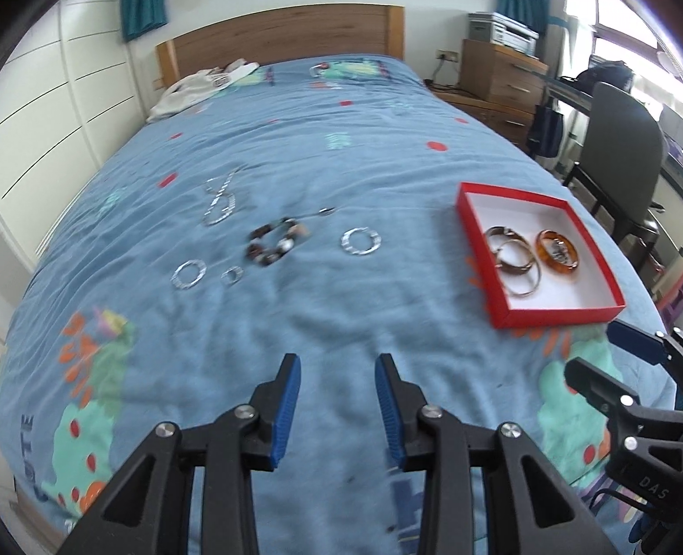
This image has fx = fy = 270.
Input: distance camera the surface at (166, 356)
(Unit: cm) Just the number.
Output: 22.1
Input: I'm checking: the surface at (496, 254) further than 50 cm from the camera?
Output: No.
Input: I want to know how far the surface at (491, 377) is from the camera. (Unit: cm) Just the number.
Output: 20.0
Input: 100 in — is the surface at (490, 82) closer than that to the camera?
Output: Yes.
